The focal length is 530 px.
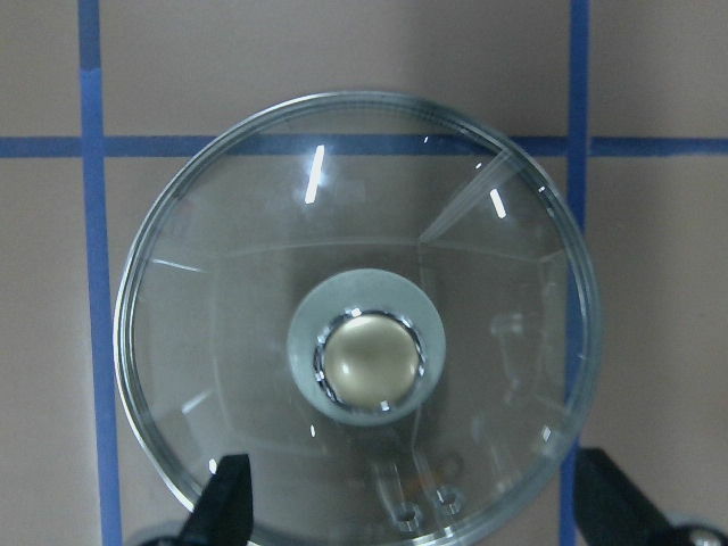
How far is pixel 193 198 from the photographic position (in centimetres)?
25.1

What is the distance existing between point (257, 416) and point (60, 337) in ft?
0.339

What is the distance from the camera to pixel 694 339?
28.0 cm

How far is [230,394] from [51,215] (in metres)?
0.122

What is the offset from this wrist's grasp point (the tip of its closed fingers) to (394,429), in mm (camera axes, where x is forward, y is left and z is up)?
(108, -1, -22)

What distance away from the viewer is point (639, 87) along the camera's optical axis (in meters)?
0.265

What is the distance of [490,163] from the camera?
0.845ft

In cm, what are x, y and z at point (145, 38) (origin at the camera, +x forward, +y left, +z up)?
(24.5, 10.4, 10.9)

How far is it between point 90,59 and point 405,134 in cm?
15.1

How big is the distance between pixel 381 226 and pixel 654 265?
145mm

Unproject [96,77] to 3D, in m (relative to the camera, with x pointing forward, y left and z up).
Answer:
(0.245, 0.127, 0.091)

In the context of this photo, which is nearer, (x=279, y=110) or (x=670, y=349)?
(x=279, y=110)

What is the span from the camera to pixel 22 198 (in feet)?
0.820

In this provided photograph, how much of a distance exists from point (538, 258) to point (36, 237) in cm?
24.6

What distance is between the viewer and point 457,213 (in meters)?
0.262

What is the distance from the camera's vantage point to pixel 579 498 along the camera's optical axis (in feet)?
0.464

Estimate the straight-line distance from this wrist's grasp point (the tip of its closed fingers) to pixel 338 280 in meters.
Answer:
0.090

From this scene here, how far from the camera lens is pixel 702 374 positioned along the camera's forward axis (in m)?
0.282

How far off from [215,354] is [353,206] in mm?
101

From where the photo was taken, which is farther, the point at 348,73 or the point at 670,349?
the point at 670,349

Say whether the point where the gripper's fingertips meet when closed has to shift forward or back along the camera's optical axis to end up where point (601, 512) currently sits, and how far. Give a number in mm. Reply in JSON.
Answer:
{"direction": "back", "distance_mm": 33}

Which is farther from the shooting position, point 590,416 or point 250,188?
point 590,416

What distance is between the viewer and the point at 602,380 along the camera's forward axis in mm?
278

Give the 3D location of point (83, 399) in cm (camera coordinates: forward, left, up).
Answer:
(26.0, 14.1, -6.3)

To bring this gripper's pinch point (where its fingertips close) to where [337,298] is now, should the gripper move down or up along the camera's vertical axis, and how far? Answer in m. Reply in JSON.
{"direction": "up", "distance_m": 0.047}
